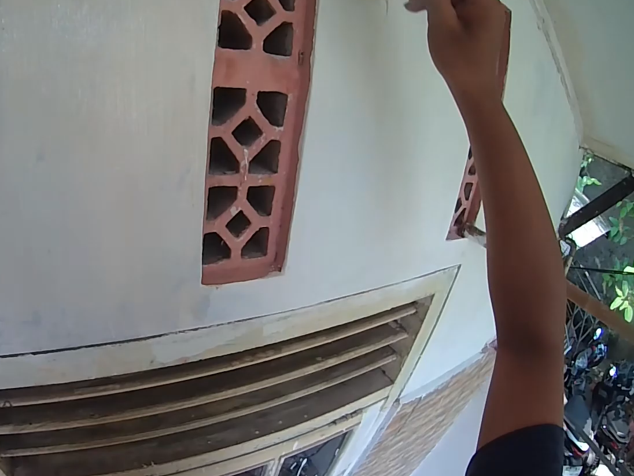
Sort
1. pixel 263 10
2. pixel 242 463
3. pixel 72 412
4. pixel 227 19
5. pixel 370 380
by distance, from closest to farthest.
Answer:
pixel 227 19, pixel 263 10, pixel 72 412, pixel 242 463, pixel 370 380

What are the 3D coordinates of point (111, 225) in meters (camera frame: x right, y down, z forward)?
(-0.183, -0.012, 0.281)

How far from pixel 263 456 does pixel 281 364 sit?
237mm

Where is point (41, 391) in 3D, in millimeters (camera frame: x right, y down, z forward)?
(-334, 199, 318)

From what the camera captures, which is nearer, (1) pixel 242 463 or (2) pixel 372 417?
(1) pixel 242 463

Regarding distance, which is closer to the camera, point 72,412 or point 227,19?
point 227,19

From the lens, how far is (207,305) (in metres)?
0.393

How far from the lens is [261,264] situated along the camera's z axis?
44.1 centimetres

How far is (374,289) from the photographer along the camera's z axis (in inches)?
22.37

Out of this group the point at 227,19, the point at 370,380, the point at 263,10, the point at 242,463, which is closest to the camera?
the point at 227,19

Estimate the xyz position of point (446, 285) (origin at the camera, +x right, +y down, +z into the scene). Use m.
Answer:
(0.282, 0.098, 0.729)

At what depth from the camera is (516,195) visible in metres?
0.278

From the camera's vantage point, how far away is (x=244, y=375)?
0.557 metres

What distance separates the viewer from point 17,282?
0.244 metres

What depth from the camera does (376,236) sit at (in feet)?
1.678

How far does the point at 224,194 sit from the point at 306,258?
0.437 ft

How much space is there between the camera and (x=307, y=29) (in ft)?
1.108

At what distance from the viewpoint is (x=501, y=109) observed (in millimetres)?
263

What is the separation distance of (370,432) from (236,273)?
753 mm

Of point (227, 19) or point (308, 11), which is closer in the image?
point (227, 19)

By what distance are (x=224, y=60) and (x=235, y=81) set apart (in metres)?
0.025

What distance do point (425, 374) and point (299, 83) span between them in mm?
827

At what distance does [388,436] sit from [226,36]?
1081mm
